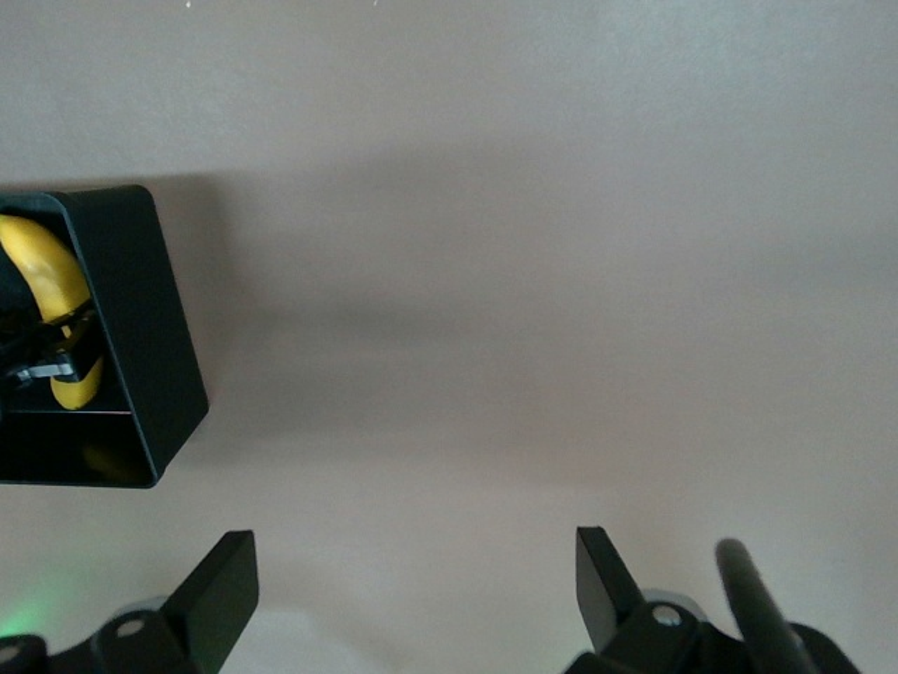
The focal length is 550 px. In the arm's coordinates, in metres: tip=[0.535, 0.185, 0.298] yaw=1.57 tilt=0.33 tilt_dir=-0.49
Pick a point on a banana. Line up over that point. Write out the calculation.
Banana: pixel (45, 263)
Spot straight below the gripper: (493, 265)
Error right in the picture ≈ -0.332 m
Error up in the picture ≈ 0.016 m
Picture right, in the arm's axes = (cos(yaw), sin(yaw)) = (cos(1.57), sin(1.57)) = (0.001, 1.000)
Picture up, in the arm's axes = (-sin(yaw), cos(yaw)) = (-1.000, 0.001)
Move = error right × picture right + error up × picture up = -0.332 × (0.001, 1.000) + 0.016 × (-1.000, 0.001) = (-0.016, -0.332) m
Target = tip + move = (0.535, 0.185) + (-0.016, -0.332) = (0.519, -0.147) m
Distance to move = √((-0.016)² + (-0.332)²) = 0.332 m
Lined up before the move (within 0.02 m)? 0.332 ≥ 0.02, so no
